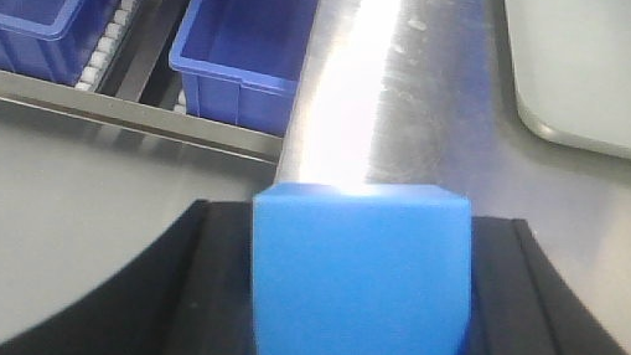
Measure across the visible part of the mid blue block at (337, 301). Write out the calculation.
Physical span ≈ 3.3 cm
Edge pixels: (252, 301), (468, 303)
Span in pixels = √((468 − 252)² + (303 − 301)²) = 216 px
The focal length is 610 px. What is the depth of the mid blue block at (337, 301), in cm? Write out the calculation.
Depth = focal length × physical span ÷ span in pixels = 610 × 3.3 ÷ 216 = 9.3 cm
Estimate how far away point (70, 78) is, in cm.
94.6
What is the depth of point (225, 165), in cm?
125.4
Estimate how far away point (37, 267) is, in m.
1.109
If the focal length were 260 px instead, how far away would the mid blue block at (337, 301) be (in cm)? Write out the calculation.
Depth = focal length × physical span ÷ span in pixels = 260 × 3.3 ÷ 216 = 4.0 cm
